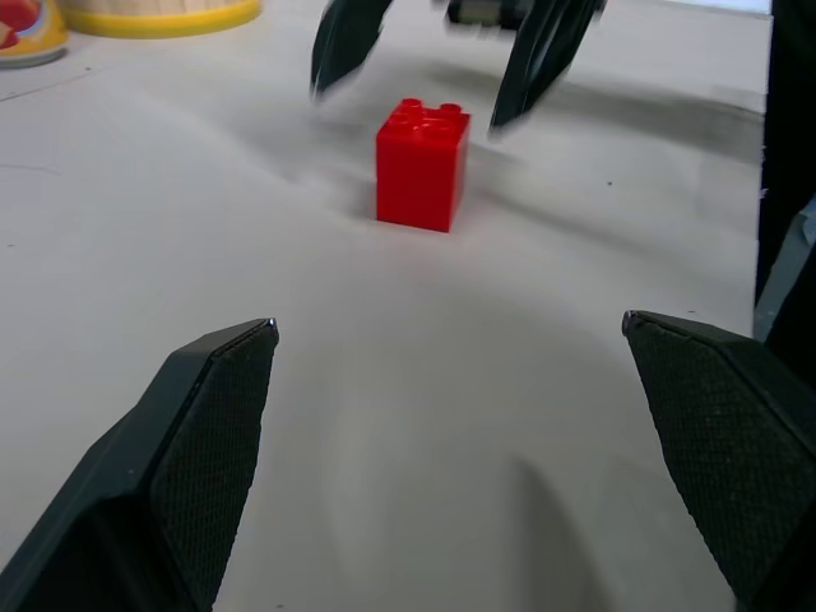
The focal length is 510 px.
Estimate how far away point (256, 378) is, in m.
0.089
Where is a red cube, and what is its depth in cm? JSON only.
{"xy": [421, 140], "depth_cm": 18.2}
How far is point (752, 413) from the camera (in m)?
0.065
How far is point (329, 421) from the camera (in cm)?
12.9
